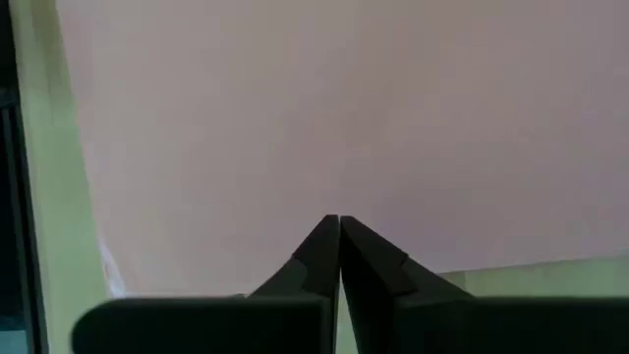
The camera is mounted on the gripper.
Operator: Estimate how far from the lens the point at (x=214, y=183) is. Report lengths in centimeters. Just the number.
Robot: 14.5
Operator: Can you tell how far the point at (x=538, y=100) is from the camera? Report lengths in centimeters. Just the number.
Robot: 10.4
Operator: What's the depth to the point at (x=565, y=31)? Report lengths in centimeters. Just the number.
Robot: 10.1
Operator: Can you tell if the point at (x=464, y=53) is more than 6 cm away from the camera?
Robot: yes
